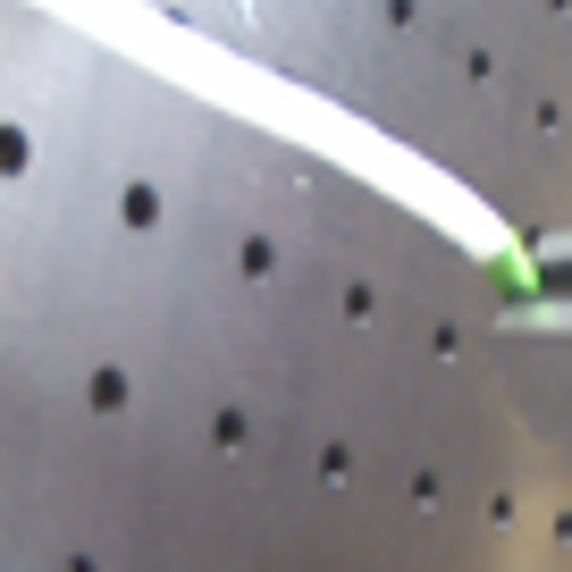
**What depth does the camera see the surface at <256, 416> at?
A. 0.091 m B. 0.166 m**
B

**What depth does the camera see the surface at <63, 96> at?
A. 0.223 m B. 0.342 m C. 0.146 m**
C

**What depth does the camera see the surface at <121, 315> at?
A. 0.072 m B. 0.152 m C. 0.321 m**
B

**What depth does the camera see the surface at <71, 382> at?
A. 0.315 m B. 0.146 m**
B

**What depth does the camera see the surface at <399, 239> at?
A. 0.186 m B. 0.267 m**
A

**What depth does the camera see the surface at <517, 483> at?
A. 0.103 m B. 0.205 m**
B

